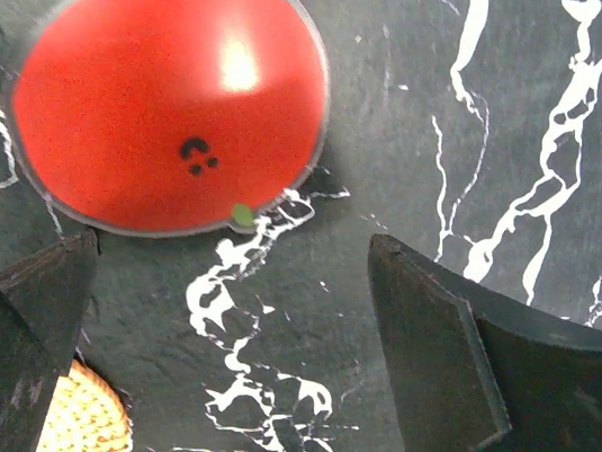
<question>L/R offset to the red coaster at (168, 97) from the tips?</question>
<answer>left by 15 mm</answer>
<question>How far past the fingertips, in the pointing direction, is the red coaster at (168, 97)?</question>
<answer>22 mm</answer>
